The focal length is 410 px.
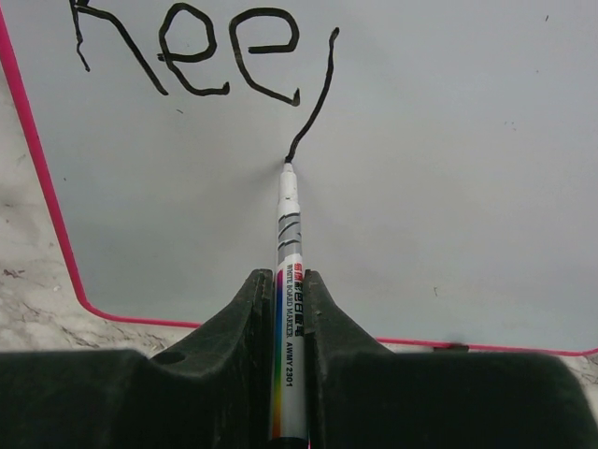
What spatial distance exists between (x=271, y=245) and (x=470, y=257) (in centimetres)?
12.3

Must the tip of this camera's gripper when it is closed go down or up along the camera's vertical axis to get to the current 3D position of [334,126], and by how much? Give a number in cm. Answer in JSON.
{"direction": "up", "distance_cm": 6.4}

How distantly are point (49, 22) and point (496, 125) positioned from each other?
0.19m

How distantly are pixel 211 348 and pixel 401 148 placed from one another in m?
0.14

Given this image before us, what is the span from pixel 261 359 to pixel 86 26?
140 mm

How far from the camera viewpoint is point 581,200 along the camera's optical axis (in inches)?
8.54

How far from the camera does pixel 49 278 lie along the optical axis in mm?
308

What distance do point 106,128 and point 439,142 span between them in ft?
0.50

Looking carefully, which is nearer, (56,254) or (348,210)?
(348,210)

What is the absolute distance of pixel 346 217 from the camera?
22.4 centimetres

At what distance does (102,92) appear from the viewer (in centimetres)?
17.2

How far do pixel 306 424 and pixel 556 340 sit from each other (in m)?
0.31

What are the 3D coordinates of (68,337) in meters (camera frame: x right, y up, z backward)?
(-0.174, -0.085, -0.305)

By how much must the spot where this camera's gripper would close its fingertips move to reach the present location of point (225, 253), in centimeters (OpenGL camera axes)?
(-4.1, 0.2, -9.6)

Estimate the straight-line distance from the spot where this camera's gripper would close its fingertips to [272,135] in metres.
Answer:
0.07

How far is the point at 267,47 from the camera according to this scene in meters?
0.16

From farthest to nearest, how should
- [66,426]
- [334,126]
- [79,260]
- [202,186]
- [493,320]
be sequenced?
[493,320], [79,260], [202,186], [334,126], [66,426]

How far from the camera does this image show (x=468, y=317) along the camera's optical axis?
297 millimetres

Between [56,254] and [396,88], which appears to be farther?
[56,254]

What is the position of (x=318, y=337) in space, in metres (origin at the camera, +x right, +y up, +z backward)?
(0.004, -0.023, -0.084)

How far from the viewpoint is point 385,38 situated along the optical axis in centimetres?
15.8

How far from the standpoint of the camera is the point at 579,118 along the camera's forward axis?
0.18 meters

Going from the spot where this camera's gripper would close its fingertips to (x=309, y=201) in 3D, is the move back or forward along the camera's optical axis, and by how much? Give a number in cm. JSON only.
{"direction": "forward", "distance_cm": 6.7}

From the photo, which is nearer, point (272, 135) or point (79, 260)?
point (272, 135)

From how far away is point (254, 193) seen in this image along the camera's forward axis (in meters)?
0.21

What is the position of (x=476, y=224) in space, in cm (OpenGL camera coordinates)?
(10.2, 0.0, -22.9)

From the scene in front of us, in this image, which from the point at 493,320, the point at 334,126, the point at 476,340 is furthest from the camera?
the point at 476,340
